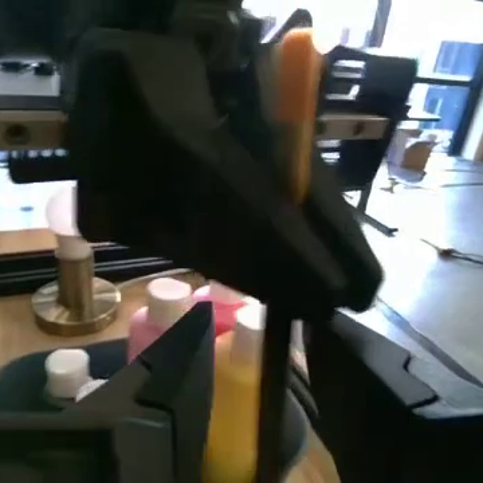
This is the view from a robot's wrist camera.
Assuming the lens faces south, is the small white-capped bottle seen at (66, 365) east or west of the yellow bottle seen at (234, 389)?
east

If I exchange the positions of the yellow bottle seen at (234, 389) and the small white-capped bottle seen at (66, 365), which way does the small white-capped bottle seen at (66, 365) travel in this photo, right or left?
right

